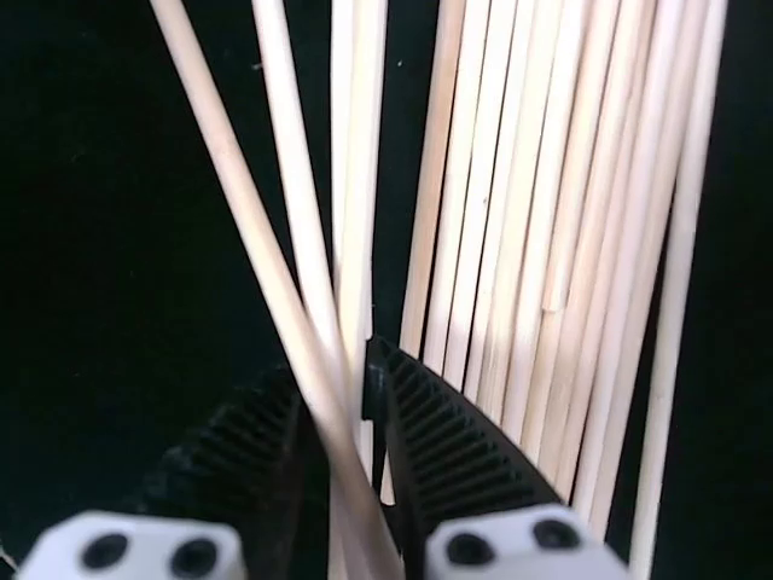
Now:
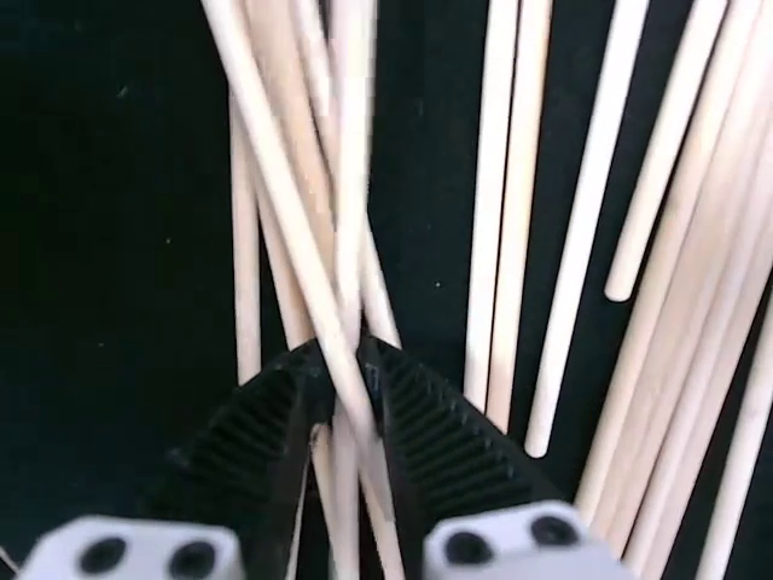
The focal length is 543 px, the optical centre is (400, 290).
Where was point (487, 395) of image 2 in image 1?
hidden
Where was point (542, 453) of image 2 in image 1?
hidden
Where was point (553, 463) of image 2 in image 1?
hidden
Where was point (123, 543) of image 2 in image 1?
on the gripper
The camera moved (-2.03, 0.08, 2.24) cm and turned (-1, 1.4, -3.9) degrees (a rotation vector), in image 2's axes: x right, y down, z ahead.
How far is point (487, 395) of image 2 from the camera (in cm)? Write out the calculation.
Match in image 1: hidden, so can't triangulate
Depth by eye ≈ 14.2 cm
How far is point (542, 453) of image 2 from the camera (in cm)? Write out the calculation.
Match in image 1: hidden, so can't triangulate
Depth by eye ≈ 14.5 cm
